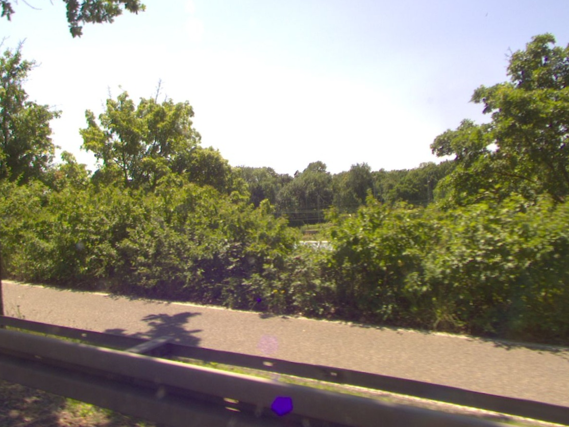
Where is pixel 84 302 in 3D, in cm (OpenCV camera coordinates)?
(-291, 125, 705)

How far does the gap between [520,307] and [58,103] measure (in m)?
14.5

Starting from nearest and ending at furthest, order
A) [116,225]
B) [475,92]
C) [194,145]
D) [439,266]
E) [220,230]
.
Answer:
[439,266] → [116,225] → [220,230] → [475,92] → [194,145]

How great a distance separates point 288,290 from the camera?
21.5 ft

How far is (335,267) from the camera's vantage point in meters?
6.32

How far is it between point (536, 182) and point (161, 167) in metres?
8.19

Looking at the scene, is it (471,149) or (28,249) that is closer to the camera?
(28,249)

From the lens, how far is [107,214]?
8673 mm

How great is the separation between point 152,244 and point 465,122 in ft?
26.8

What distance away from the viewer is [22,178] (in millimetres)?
13950

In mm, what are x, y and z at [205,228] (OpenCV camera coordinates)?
(-1232, 219, 7639)

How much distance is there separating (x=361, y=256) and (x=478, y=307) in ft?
4.46

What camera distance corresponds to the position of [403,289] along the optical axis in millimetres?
5809

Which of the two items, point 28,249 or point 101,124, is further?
point 101,124

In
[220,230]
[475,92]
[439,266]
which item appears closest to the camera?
[439,266]

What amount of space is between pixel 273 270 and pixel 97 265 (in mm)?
3425

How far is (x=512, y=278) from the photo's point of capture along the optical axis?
17.0 feet

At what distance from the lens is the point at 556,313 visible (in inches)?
204

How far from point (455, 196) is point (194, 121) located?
7.02m

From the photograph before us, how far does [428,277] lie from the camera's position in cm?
567

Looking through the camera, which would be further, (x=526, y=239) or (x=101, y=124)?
(x=101, y=124)

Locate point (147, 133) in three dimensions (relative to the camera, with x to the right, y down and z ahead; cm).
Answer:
(-330, -185, 1172)

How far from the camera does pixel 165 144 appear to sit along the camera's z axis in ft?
38.9
